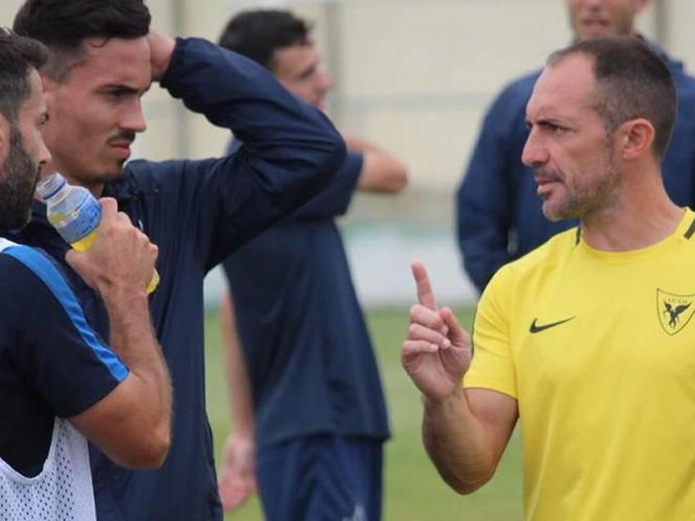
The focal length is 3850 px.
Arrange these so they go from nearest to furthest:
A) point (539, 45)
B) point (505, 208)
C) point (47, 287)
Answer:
point (47, 287)
point (505, 208)
point (539, 45)

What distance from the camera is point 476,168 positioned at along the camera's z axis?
13.5 meters

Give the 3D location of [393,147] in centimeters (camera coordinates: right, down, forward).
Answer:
(48, -117, 4009)

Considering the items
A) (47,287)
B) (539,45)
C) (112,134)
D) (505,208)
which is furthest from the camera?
(539,45)

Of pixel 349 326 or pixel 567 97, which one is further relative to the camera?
pixel 349 326

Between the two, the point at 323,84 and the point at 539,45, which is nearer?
the point at 323,84

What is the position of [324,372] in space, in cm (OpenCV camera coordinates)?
(-8, 40, 1371)

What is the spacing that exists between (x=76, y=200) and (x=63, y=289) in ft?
1.97

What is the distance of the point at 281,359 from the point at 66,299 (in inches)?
258

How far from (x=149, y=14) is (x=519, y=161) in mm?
4072

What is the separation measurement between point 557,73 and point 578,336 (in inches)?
29.7

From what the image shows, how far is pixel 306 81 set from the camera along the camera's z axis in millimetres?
14328

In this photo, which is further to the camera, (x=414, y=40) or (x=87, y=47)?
(x=414, y=40)

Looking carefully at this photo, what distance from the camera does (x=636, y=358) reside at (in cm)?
868

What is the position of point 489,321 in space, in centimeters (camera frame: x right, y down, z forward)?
(34, 15, 922)

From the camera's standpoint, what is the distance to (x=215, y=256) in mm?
9601

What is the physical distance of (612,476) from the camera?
864cm

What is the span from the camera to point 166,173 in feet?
30.9

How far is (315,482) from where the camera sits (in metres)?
13.6

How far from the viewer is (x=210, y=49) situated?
9.72 meters

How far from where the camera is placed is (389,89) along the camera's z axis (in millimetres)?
40250

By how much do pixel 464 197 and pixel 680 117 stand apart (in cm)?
122

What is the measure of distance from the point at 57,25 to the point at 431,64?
31.7 m
